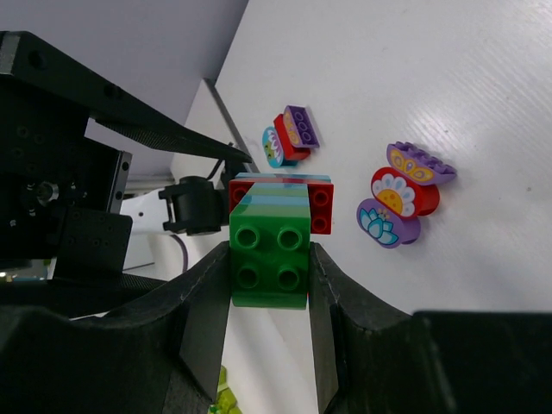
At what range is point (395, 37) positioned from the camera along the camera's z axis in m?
0.357

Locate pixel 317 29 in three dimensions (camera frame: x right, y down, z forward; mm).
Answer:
(47, -233, 445)

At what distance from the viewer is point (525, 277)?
0.280 metres

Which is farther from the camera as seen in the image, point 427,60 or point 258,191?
point 427,60

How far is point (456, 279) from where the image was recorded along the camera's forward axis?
0.326 metres

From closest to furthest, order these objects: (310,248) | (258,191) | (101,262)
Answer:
(310,248)
(258,191)
(101,262)

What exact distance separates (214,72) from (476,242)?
0.596 meters

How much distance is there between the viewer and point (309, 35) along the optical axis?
457 mm

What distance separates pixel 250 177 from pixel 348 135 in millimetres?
228

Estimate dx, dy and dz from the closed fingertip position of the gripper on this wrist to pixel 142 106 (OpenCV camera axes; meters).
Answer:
(-0.068, -0.070, 0.027)

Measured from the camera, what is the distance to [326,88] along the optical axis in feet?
1.444

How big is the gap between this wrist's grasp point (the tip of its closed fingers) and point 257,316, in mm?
515

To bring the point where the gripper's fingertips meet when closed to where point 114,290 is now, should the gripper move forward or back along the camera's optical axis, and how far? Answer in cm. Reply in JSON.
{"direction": "forward", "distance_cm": 2.4}

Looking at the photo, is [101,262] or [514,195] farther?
[514,195]

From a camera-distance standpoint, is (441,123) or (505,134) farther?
(441,123)

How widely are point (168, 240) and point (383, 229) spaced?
0.744m

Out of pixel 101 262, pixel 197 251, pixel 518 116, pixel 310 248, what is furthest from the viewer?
pixel 197 251

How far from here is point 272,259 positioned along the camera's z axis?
0.134m

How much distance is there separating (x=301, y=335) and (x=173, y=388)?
477 mm

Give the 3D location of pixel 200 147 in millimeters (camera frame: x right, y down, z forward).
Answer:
(-47, -33, 193)

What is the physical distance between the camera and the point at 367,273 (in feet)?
1.352

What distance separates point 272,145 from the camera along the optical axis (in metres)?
0.488

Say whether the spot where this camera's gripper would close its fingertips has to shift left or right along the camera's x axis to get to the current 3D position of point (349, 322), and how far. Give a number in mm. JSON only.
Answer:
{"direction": "right", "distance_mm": 18}

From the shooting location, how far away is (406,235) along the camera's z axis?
1.109 feet

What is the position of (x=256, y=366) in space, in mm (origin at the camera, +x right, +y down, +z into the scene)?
(-50, 310, 646)

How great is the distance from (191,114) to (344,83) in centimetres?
44.1

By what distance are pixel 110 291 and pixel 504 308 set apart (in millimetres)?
313
